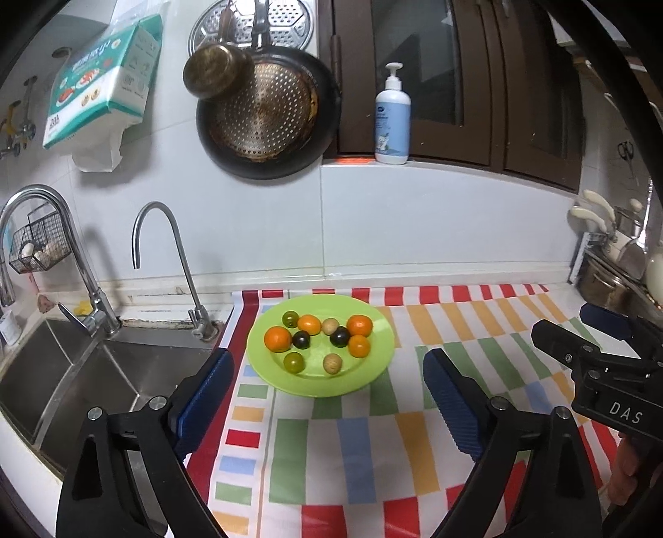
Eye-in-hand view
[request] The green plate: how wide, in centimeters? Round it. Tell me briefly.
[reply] Just about 22 centimetres.
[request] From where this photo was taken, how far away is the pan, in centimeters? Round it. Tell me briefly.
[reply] 30 centimetres.
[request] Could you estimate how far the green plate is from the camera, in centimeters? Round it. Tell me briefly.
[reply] Approximately 33 centimetres.
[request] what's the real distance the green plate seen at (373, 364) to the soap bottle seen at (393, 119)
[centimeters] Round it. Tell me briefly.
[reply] Looks like 38 centimetres.
